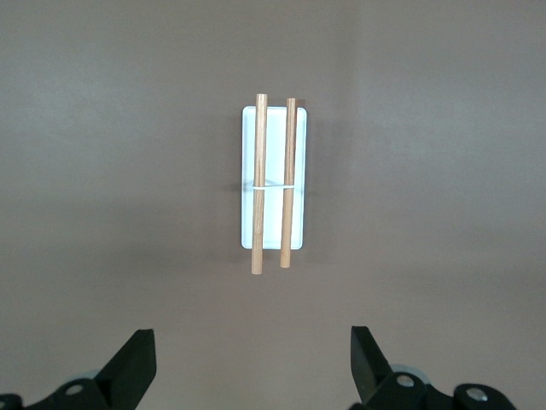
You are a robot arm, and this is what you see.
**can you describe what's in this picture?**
a pale, rounded rectangular piece sits on a plain greyish-brown surface, with wooden rods lying lengthwise over it and a thin light strip across the middle. black gripper fingers poke in from the bottom corners. nothing else is on the surface.

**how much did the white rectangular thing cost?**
i can't tell its price from a photo.

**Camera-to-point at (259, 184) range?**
Approximately 43.8 cm.

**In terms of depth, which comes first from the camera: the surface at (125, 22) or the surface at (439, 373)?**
That would be the surface at (125, 22).

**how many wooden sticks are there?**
there are two wooden sticks.

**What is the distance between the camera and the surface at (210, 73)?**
Maybe 54.1 cm.

